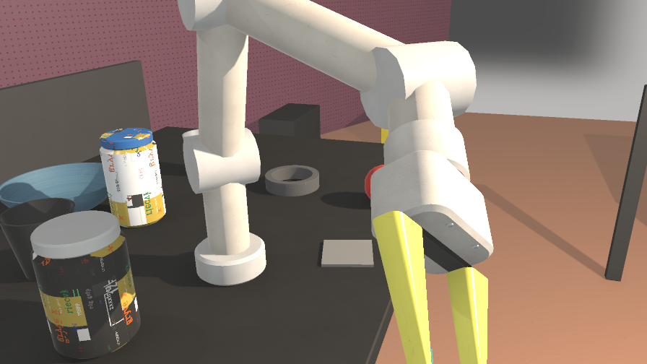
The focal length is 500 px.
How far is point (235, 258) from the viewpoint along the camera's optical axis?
24.53 inches

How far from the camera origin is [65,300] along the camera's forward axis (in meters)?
0.477

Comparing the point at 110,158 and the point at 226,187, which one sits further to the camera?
the point at 110,158

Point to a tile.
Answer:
(347, 253)

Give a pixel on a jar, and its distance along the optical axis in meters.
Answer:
(85, 283), 0.476 meters

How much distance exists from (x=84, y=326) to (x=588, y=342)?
1.805 metres

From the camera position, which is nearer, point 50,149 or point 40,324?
point 40,324

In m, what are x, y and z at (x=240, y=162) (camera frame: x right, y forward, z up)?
(-0.097, 0.589, 0.022)

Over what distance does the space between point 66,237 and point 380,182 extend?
31.5cm

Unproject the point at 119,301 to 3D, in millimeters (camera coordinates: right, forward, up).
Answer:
(-205, 505, -120)

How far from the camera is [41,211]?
682mm

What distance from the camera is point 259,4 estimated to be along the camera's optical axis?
453 millimetres

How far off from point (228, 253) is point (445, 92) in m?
0.350

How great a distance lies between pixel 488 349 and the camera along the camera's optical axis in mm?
1765

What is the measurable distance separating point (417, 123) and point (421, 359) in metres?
0.172

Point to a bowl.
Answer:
(58,185)

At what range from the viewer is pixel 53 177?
91.7cm

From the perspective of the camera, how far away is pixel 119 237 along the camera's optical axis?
1.667ft

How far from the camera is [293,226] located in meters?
0.781

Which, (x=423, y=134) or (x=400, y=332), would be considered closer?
(x=400, y=332)
